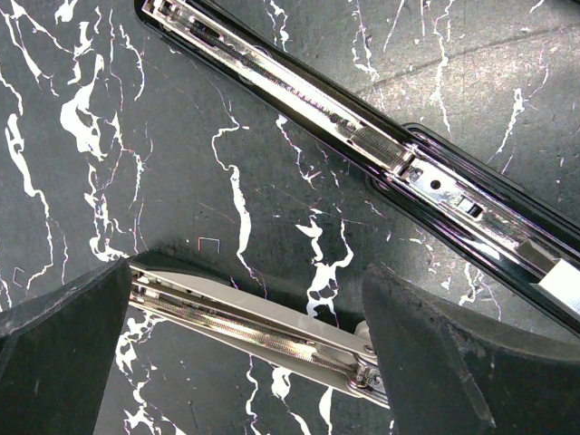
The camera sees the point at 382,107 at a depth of 0.19 m.
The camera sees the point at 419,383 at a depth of 0.10 m.
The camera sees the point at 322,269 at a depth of 0.21 m.
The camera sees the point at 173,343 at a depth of 0.24 m.
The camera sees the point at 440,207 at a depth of 0.17 m.
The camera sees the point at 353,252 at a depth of 0.21 m.
